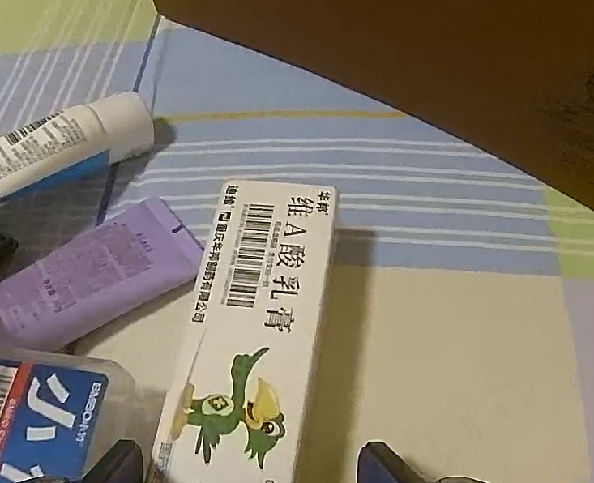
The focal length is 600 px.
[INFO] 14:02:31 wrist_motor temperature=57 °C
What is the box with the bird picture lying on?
It is lying on a checked and striped cloth.
Tell me how far it is between the white ointment box near (250,373) and the blue-and-red label near (31,429). Answer in m. No need to be exact. Number only.
0.06
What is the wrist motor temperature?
The wrist motor temperature is 57 °C.
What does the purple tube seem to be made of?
Soft plastic
please estimate depth for the white ointment box near (250,373)
Answer in m. No need to be exact. Number only.
0.16
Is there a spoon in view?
No, there is no spoon in view.
